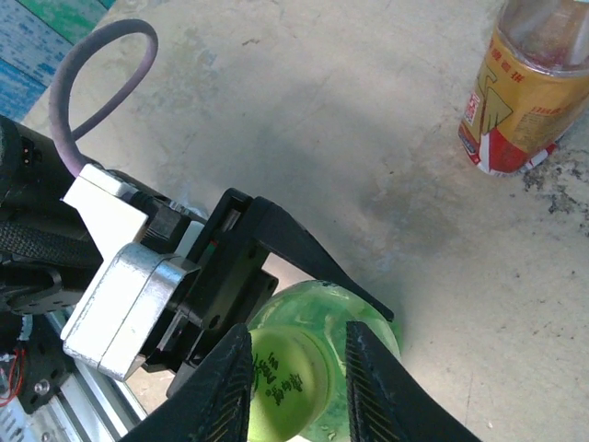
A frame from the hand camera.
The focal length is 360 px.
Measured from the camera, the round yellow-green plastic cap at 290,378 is 3.8 in away.
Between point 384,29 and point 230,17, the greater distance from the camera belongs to point 230,17.
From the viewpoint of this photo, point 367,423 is 3.0 in away.
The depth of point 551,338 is 10.3 in.
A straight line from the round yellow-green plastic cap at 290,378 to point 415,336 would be 8.7 in long.
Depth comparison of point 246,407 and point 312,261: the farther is point 312,261.
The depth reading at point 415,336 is 11.4 in.
